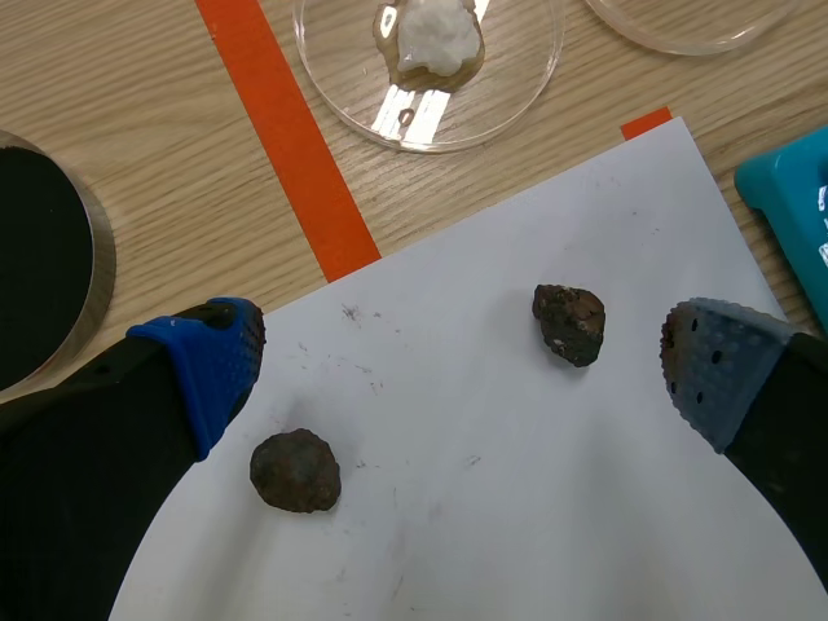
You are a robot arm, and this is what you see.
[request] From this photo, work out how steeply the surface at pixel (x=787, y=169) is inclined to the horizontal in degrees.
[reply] 5°
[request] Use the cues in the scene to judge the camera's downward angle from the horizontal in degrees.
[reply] 84°
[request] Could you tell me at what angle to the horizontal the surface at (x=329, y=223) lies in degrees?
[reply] 0°
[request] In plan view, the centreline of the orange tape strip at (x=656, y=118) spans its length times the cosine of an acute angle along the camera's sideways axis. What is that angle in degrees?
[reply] 27°
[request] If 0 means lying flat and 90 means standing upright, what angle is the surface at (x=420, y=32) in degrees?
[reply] 23°
